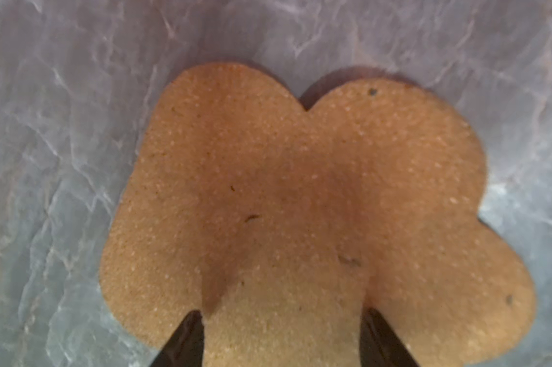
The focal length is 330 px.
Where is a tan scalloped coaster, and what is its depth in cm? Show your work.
Position in the image: (290, 213)
Endpoints: (107, 240), (531, 283)
Span in the image = sqrt((531 - 107)**2 + (283 - 240)**2) = 426 px
Physical span ~ 12.7 cm
Depth = focal length * physical span / span in the image = 330 * 12.7 / 426 = 9.8 cm
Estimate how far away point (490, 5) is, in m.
0.088
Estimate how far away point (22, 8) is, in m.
0.104
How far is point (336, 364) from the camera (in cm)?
10.3
